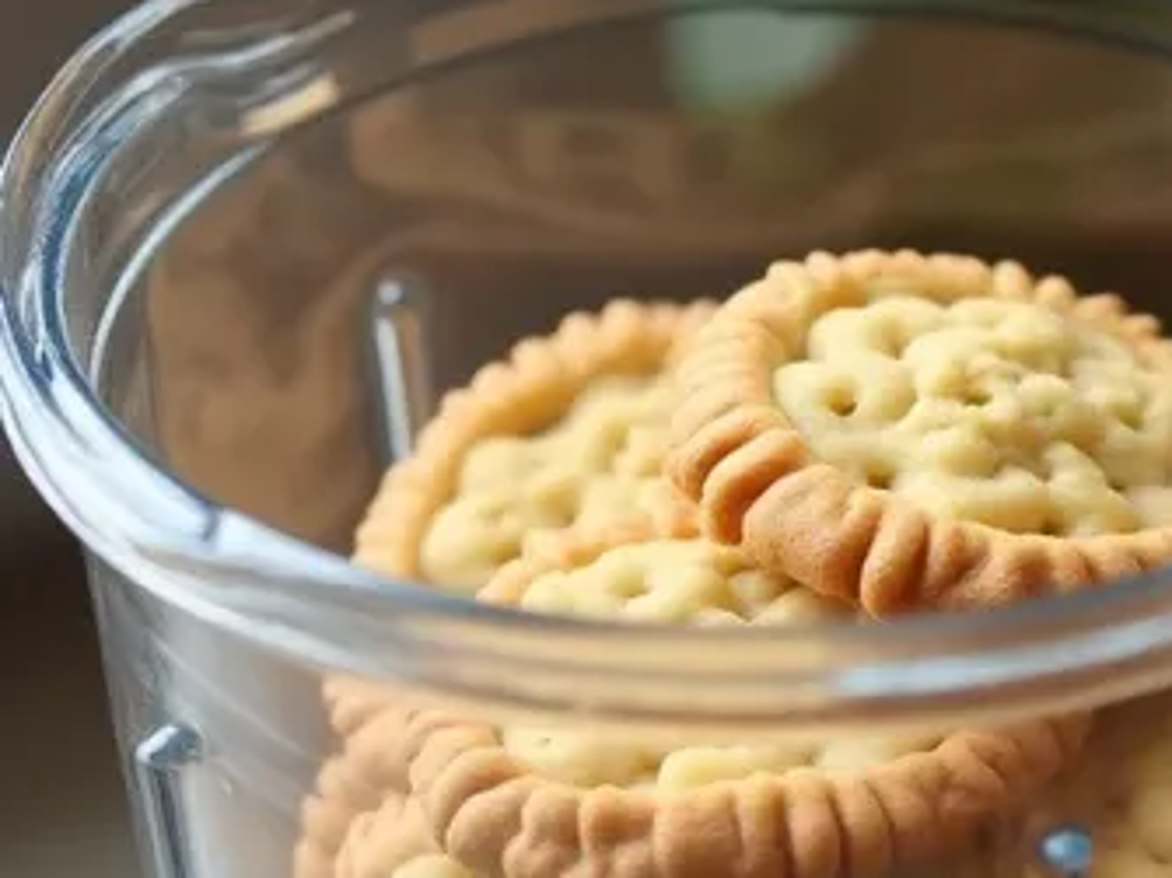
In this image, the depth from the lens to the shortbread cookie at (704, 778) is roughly 47.4 cm.
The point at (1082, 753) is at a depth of 48.1 cm.
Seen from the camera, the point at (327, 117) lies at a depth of 57.3 cm.
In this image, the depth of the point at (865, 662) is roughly 45.3 cm.
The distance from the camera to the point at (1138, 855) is 49.1 cm.
